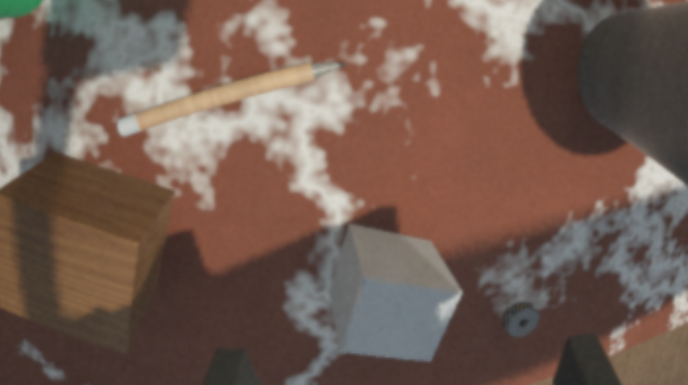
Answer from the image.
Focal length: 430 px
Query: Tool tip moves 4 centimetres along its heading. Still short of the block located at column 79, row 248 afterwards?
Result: No.
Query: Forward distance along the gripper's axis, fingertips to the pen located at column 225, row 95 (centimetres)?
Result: It's 8.7 centimetres.
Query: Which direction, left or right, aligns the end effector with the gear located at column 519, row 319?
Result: Right, as far as I can tell.
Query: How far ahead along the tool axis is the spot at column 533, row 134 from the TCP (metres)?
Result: Around 0.118 metres to go.
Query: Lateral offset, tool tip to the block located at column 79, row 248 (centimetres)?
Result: For the block located at column 79, row 248: 11.3 centimetres to the left.
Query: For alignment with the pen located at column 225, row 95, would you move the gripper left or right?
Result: Pretty sure it's left.
